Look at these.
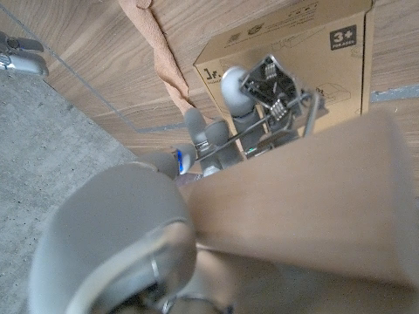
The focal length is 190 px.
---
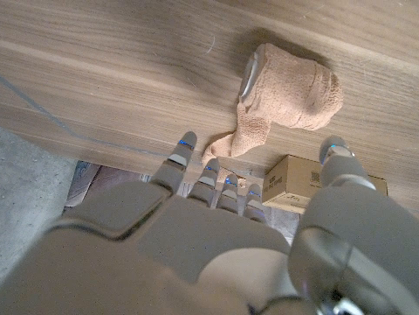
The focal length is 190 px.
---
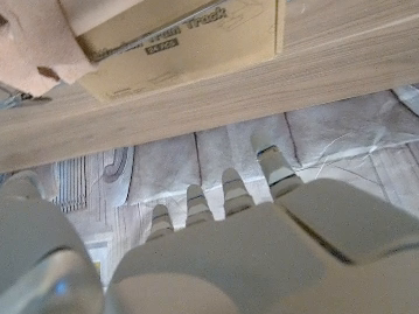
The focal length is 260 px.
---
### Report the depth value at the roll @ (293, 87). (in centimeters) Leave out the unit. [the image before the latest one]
14.2

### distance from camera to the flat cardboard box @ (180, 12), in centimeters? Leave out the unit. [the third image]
19.9

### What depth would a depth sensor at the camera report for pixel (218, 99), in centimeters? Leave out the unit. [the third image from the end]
30.9

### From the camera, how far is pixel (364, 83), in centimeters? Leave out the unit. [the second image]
16.9

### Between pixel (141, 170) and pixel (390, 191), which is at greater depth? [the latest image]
pixel (141, 170)

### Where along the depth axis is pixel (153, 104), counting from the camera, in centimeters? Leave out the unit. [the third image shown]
41.3

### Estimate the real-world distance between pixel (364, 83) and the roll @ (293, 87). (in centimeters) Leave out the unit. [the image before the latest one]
9.1

